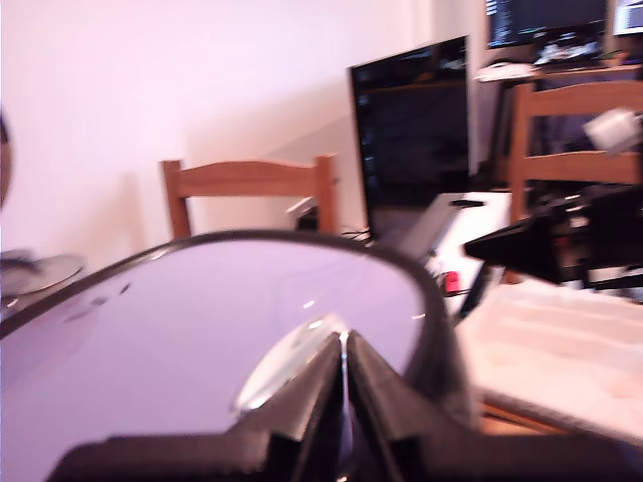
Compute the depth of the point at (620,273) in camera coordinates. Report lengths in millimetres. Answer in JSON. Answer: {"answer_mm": 313}
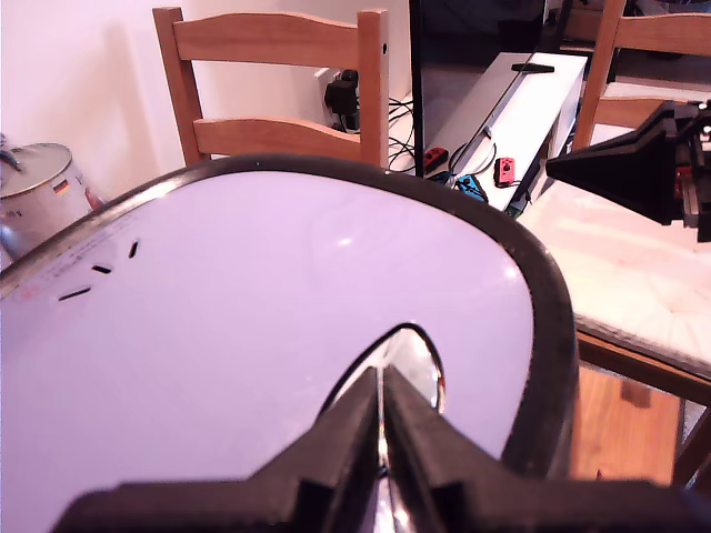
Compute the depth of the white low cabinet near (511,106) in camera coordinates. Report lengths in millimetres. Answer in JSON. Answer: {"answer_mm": 1016}
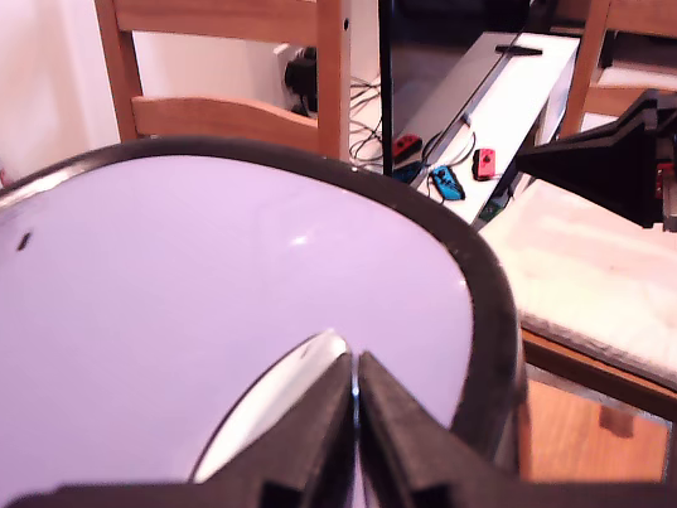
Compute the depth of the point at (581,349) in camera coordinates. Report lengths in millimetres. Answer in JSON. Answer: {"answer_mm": 573}
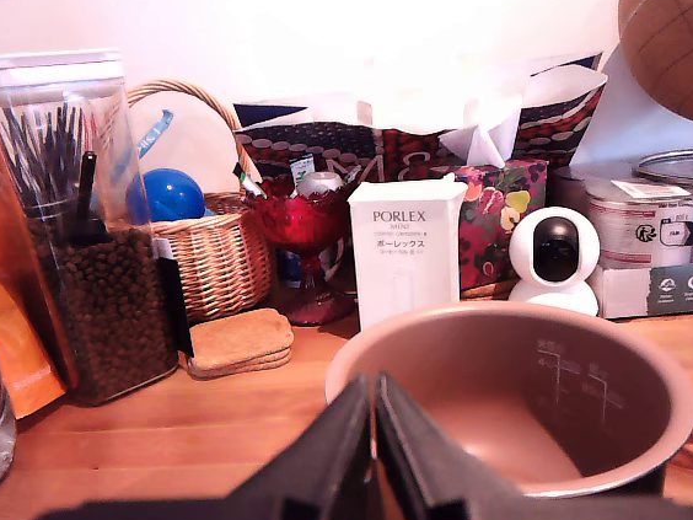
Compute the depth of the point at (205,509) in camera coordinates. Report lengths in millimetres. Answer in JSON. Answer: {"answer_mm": 57}
